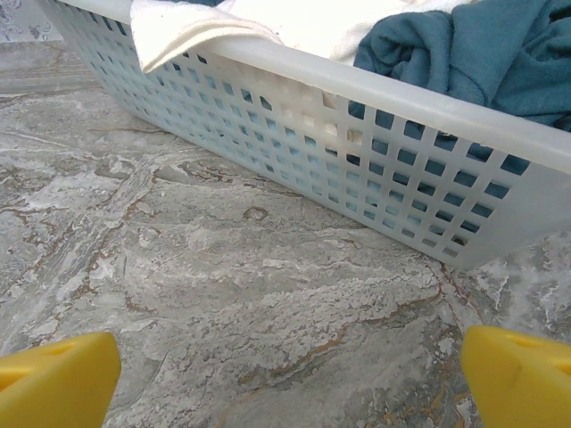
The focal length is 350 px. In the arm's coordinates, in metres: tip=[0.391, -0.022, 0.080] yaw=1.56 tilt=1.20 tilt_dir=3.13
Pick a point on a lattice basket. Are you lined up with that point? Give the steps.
Lattice basket: at (268, 133)
Going straight down, the gripper lands at: (289, 409)
Error right in the image: about -0.009 m
Error up in the image: about 0.106 m
Image right, in the arm's axes = (cos(yaw), sin(yaw)) = (cos(1.56), sin(1.56)) = (0.011, 1.000)
Image up, in the arm's axes = (-sin(yaw), cos(yaw)) = (-1.000, 0.011)
Move = error right * image right + error up * image up = -0.009 * (0.011, 1.000) + 0.106 * (-1.000, 0.011) = (-0.106, -0.008) m
Goal = tip + move = (0.391, -0.022) + (-0.106, -0.008) = (0.285, -0.030) m
Length of the move = sqrt((-0.106)^2 + (-0.008)^2) = 0.106 m
Lined up (within 0.02 m)? 0.106 >= 0.02, so no
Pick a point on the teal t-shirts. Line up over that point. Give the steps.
Teal t-shirts: at (464, 53)
Going straight down, the gripper lands at: (289, 409)
Error right in the image: about 0.064 m
Error up in the image: about 0.089 m
Image right, in the arm's axes = (cos(yaw), sin(yaw)) = (cos(1.56), sin(1.56)) = (0.011, 1.000)
Image up, in the arm's axes = (-sin(yaw), cos(yaw)) = (-1.000, 0.011)
Move = error right * image right + error up * image up = 0.064 * (0.011, 1.000) + 0.089 * (-1.000, 0.011) = (-0.088, 0.065) m
Goal = tip + move = (0.391, -0.022) + (-0.088, 0.065) = (0.303, 0.043) m
Length of the move = sqrt((-0.088)^2 + 0.065^2) = 0.109 m
Lined up already (within 0.02 m)? 0.109 >= 0.02, so no
